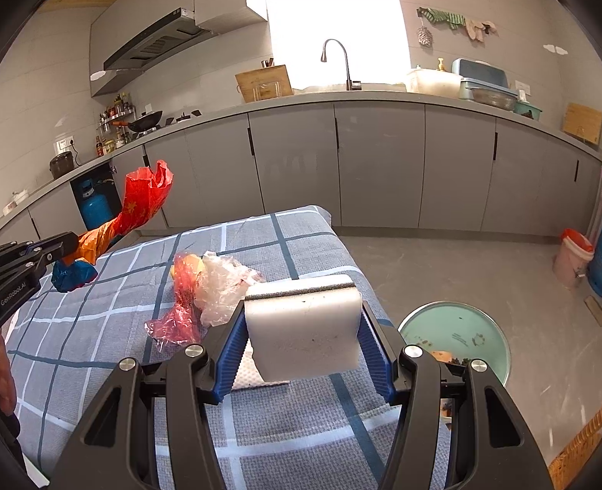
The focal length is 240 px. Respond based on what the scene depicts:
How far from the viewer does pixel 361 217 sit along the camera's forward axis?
122.3cm

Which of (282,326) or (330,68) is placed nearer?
(282,326)

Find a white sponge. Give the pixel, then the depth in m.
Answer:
(304, 329), 0.104 m

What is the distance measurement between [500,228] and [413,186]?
2.097ft

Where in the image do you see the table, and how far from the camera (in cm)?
(108, 340), 23.5 cm

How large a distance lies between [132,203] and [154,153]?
1.481m

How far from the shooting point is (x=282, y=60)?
1.284 meters

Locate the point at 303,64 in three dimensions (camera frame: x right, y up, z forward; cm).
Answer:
(1.5, 123.2, 127.7)

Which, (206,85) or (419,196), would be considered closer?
(419,196)

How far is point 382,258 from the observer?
1.125m

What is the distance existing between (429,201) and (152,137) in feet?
5.513

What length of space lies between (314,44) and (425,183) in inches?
46.63

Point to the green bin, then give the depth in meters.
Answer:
(459,333), 0.368 meters

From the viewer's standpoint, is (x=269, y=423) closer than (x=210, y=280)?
Yes

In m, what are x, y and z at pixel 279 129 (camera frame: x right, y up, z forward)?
(-0.103, 0.559, 1.056)

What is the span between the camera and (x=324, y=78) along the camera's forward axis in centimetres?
130.9

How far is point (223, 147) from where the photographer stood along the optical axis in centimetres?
116.4

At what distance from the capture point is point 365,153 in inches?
40.64

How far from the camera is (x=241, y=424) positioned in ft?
0.515

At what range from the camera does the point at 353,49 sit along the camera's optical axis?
1.149 meters
